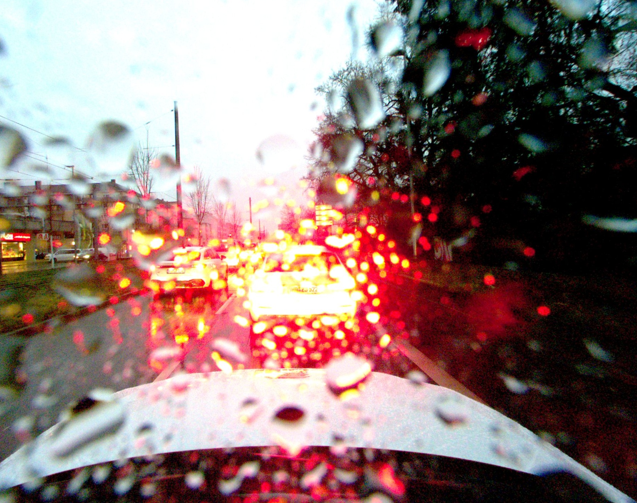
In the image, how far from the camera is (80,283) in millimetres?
12259

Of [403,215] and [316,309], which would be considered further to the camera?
[403,215]

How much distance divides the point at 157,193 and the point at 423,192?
11929 mm

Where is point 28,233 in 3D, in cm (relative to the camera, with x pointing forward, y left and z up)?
(4612, 4415, 272)

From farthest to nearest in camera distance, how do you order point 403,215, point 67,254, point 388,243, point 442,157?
point 67,254
point 388,243
point 403,215
point 442,157

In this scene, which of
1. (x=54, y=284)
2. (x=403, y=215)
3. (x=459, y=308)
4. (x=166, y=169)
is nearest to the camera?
(x=459, y=308)

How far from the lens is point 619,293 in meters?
5.17

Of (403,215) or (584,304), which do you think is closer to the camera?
(584,304)

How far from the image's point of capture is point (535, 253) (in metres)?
8.41

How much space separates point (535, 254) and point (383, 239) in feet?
39.7

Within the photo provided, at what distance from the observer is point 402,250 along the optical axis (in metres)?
18.4

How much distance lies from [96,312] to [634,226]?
11.5 metres

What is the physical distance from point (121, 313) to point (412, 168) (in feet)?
37.3

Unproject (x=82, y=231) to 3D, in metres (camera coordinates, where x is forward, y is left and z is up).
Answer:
(58.04, 44.22, 3.68)

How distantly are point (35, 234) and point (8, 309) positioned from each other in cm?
5526

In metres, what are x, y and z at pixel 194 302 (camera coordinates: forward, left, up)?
(9.45, 3.64, -1.46)

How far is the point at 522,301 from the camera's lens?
6997 millimetres

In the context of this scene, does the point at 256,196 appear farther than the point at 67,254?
No

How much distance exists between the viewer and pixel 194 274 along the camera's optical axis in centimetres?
948

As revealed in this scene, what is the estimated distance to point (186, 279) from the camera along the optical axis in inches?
368

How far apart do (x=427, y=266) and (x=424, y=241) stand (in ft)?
15.7

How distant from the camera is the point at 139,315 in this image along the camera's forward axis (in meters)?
9.09

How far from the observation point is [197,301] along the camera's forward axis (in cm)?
946
